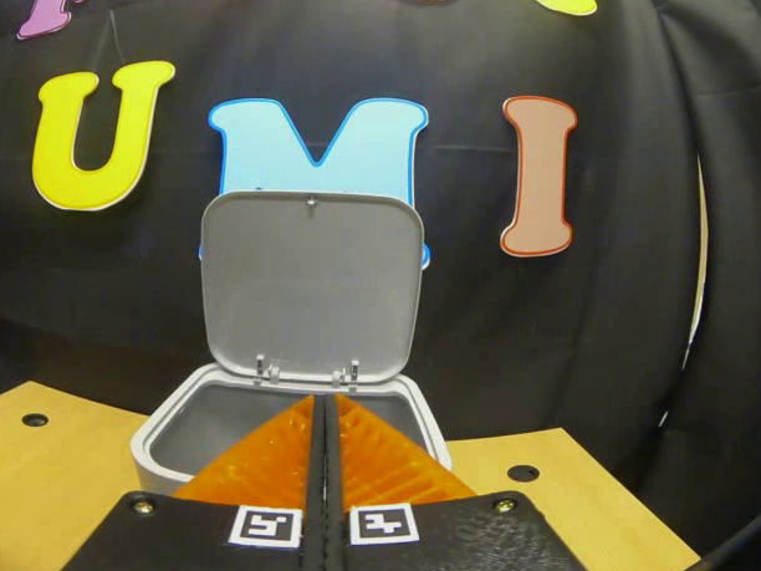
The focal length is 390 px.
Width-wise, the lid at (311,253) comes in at 7.7in.
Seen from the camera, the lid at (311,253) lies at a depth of 13.2in.
